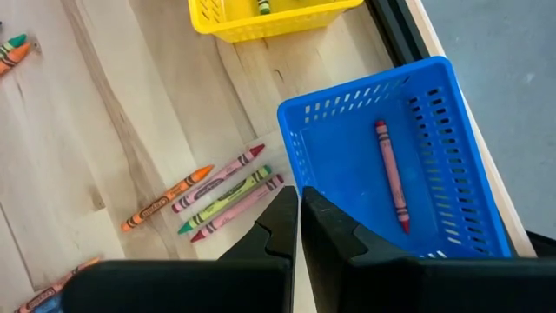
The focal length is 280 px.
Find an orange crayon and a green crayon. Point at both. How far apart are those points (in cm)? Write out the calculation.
Orange crayon: at (200, 174), depth: about 23.5 cm
Green crayon: at (241, 188), depth: about 23.1 cm
Offset across the image: about 3.7 cm
Depth offset = 23.5 - 23.1 = 0.4 cm
Straight-line distance = sqrt(offset across the image^2 + depth offset^2) = sqrt(3.7^2 + 0.4^2) = 3.7 cm
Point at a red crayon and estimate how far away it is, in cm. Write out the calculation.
Pixel: (385, 143)
Edge pixels: (379, 120), (407, 233)
Span in pixels = sqrt((407 - 379)^2 + (233 - 120)^2) = 116 px
Real span: about 9.3 cm
Depth = focal length * real span / span in pixels = 280 * 9.3 / 116 = 22.4 cm
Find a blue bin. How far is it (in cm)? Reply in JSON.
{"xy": [408, 96], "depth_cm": 21.8}
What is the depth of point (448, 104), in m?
0.181
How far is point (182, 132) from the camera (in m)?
0.239
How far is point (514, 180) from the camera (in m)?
1.016
